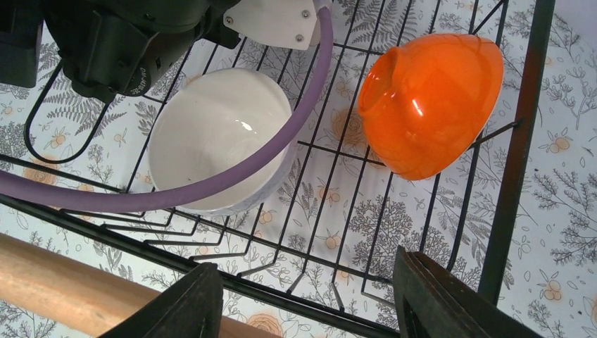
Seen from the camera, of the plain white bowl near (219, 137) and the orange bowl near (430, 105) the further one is the plain white bowl.
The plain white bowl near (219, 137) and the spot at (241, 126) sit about 2 centimetres from each other.
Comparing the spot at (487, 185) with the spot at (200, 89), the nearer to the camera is the spot at (200, 89).
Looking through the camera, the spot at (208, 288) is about 8 centimetres away.
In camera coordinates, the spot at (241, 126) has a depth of 25 centimetres.
